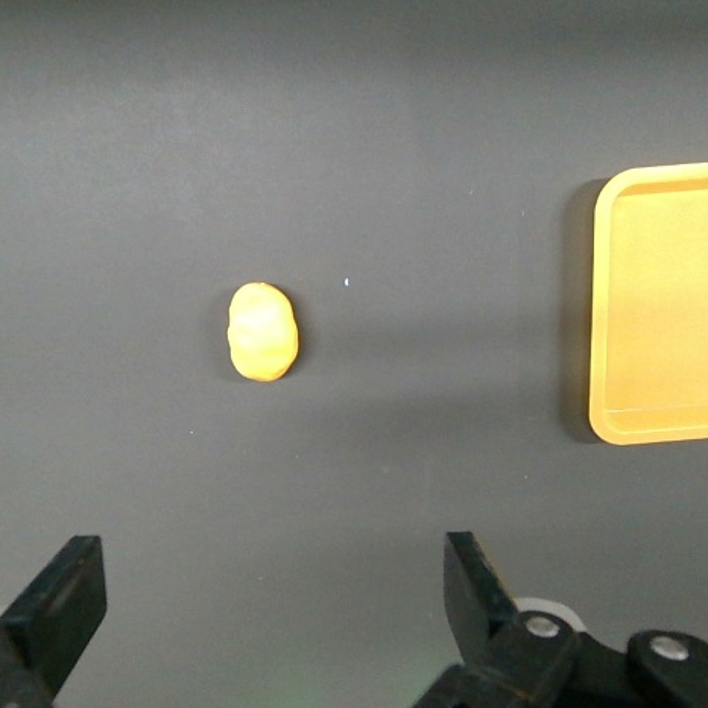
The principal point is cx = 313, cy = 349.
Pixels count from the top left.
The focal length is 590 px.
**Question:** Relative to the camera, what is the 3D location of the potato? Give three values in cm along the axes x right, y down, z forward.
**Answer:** (-4.3, -1.5, 53.1)

